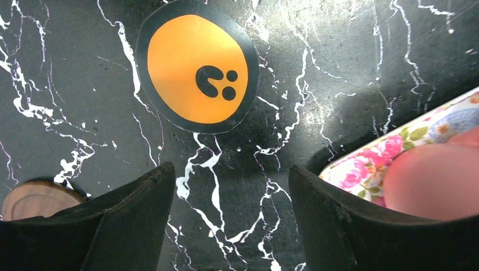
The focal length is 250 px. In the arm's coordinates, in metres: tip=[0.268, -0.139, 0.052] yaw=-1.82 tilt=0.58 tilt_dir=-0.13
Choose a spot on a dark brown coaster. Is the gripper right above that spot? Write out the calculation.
Dark brown coaster: at (40, 197)
Spot straight below the gripper: (235, 146)
Gap right in the image ~ -0.168 m
Gap up in the image ~ -0.050 m
Image right, in the arm's axes = (cos(yaw), sin(yaw)) = (cos(-1.82), sin(-1.82)) = (-0.247, -0.969)
Image up, in the arm's axes = (-sin(yaw), cos(yaw)) = (0.969, -0.247)
Move = gap right * image right + gap up * image up = -0.168 * (-0.247, -0.969) + (-0.050) * (0.969, -0.247) = (-0.007, 0.175) m
New position = tip + move = (0.268, -0.139) + (-0.007, 0.175) = (0.261, 0.036) m
Length of the move = sqrt((-0.007)**2 + 0.175**2) = 0.175 m
Lined up (within 0.02 m)? 0.175 >= 0.02, so no
